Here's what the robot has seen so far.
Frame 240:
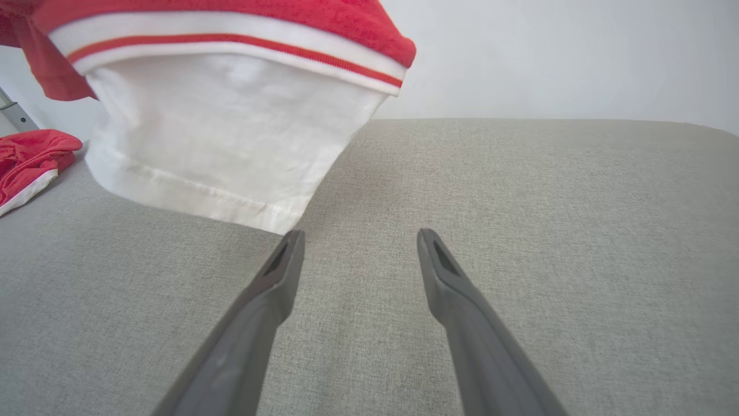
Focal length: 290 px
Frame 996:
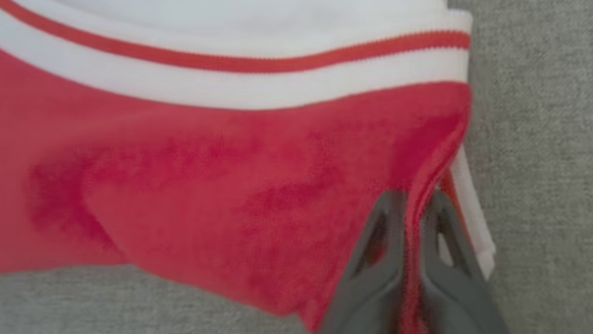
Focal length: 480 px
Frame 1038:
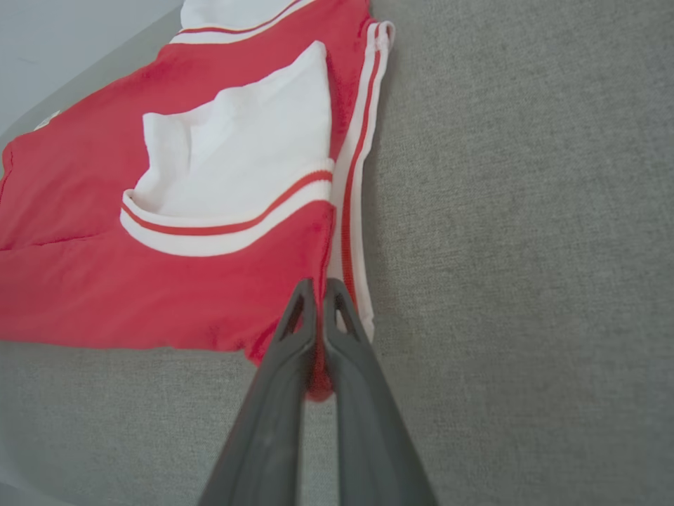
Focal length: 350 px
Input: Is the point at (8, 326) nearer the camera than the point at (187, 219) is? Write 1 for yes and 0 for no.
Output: 0
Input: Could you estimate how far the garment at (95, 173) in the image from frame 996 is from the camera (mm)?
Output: 127 mm.
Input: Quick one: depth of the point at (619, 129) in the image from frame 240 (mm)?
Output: 338 mm.
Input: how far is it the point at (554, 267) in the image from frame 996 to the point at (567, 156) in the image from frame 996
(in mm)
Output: 25 mm.
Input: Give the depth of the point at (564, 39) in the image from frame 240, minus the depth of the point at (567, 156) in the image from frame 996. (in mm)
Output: 331 mm.
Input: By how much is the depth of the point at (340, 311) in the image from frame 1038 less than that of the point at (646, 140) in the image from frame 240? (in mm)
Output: 221 mm.
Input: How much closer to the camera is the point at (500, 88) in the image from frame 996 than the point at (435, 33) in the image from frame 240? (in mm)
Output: 350 mm.
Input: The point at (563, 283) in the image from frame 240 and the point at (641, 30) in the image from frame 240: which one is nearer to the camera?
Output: The point at (563, 283) in the image from frame 240.
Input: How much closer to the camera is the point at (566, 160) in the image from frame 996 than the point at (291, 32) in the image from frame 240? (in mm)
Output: 25 mm.
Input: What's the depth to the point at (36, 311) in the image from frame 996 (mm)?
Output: 135 mm.
